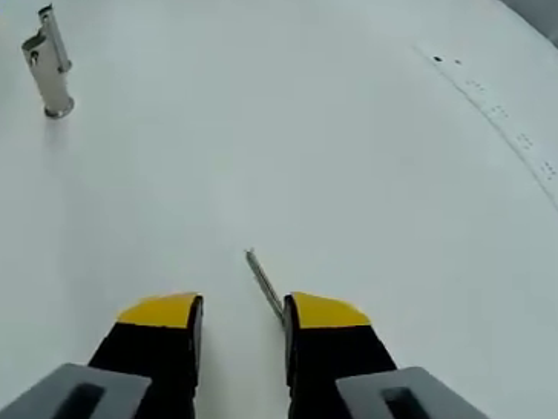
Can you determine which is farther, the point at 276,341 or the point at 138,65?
the point at 138,65

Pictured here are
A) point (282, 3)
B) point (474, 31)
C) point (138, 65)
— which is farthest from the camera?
point (474, 31)

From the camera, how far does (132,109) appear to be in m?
0.210

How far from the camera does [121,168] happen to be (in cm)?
18.5

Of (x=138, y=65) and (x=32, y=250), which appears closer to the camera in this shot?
(x=32, y=250)

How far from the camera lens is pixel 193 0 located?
310 millimetres

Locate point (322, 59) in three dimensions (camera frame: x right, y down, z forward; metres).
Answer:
(0.044, -0.136, 0.274)

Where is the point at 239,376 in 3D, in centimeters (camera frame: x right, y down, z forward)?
(-1.5, 8.1, 13.9)

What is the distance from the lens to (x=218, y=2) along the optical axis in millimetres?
313

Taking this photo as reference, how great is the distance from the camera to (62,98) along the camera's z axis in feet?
0.618

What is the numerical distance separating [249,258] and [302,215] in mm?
41

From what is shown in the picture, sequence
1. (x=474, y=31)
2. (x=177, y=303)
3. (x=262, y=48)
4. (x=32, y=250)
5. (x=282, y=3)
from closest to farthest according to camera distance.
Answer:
(x=177, y=303)
(x=32, y=250)
(x=262, y=48)
(x=282, y=3)
(x=474, y=31)

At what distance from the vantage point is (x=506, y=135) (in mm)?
265

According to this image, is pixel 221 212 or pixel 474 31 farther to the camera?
pixel 474 31

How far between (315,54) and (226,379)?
0.884 ft

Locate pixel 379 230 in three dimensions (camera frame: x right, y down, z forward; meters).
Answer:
(0.061, 0.014, 0.191)

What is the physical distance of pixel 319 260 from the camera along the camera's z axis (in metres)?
0.176

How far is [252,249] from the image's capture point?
0.569 ft

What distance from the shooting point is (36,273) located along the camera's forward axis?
0.141 metres

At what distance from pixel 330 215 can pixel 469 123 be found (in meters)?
0.186

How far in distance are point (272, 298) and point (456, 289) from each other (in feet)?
0.378

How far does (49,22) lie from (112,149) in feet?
0.426

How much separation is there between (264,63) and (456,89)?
0.671 ft
